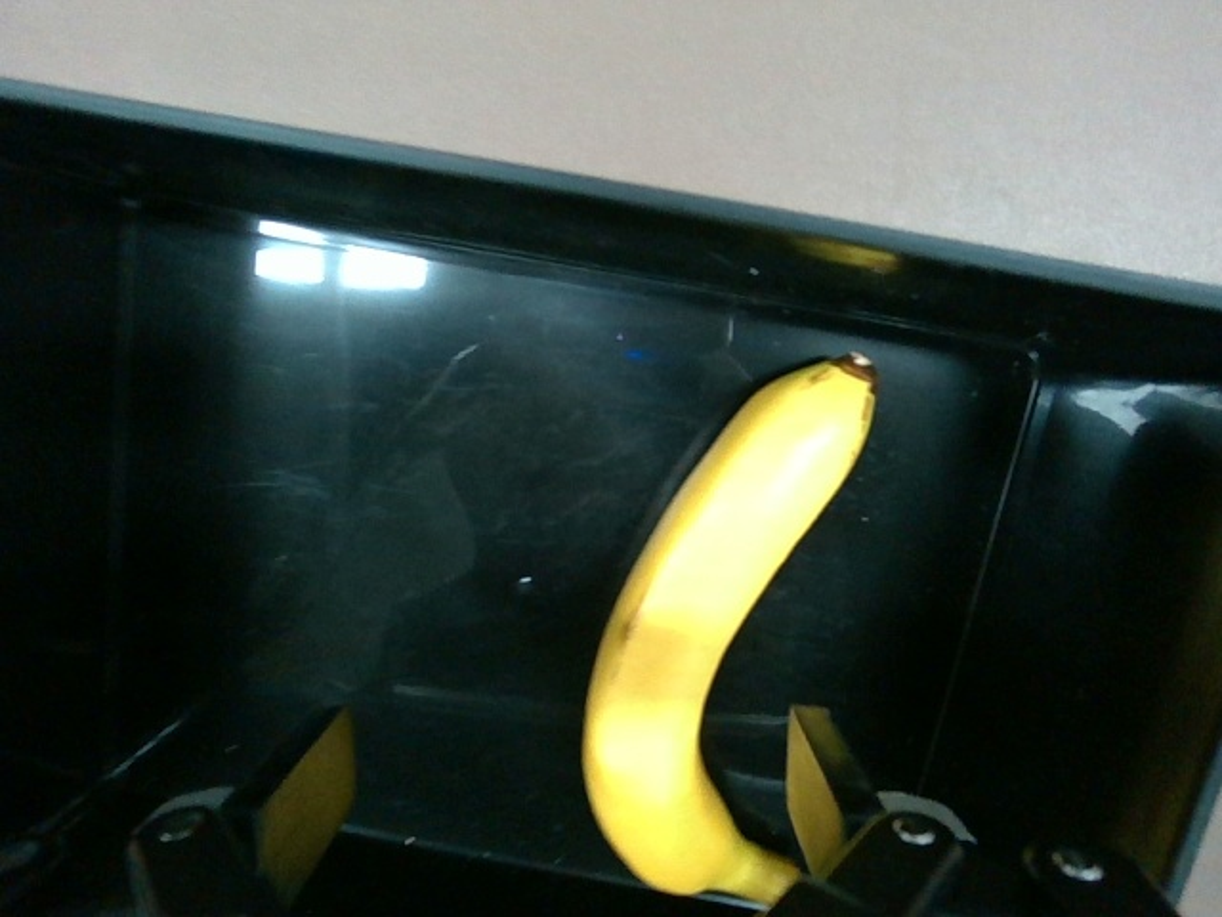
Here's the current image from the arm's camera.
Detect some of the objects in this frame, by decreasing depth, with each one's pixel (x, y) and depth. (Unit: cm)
1. black plastic tray: [289, 421]; 24.9 cm
2. yellow banana: [789, 449]; 20.4 cm

